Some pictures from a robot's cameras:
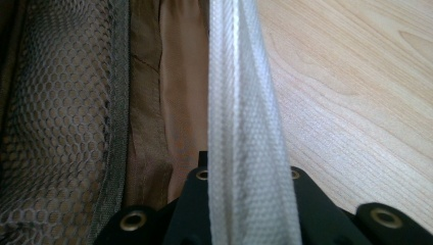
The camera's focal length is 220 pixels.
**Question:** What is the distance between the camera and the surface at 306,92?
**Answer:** 16 cm.

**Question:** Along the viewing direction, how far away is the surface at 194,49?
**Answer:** 17 cm.

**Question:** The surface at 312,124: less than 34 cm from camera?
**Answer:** Yes.

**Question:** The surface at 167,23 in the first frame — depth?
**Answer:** 18 cm.

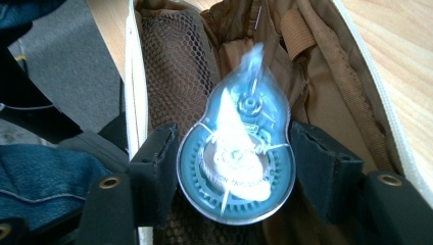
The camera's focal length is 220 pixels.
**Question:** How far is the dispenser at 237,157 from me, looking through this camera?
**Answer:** 9 cm.

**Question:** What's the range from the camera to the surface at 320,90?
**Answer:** 12 cm.

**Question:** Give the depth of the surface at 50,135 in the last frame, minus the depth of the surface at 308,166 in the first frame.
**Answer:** 24 cm.

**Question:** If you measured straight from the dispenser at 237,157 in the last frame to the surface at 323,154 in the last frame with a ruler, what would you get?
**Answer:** 3 cm.

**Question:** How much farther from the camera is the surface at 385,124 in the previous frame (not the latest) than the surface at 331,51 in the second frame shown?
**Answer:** 5 cm.

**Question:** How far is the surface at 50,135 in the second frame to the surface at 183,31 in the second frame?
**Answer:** 36 cm.

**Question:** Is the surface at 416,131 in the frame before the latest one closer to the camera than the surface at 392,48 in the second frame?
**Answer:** Yes.

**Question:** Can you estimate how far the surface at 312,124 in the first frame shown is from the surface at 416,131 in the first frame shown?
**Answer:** 7 cm.

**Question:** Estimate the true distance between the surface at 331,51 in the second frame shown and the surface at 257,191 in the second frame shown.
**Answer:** 7 cm.

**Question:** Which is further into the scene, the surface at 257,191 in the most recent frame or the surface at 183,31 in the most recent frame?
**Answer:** The surface at 183,31 in the most recent frame.

